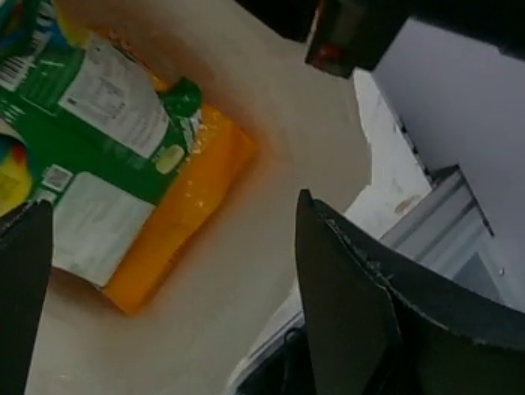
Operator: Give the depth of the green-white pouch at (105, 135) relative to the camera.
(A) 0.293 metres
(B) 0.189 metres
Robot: (A)
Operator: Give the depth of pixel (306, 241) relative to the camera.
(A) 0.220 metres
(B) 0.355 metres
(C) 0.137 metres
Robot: (C)
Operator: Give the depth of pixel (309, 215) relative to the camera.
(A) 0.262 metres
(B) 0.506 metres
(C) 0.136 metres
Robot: (C)
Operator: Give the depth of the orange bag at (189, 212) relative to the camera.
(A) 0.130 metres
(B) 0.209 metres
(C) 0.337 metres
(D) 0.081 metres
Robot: (C)
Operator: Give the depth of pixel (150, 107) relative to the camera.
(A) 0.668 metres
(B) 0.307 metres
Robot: (B)
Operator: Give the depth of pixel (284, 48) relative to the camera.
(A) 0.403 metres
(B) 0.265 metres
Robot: (B)
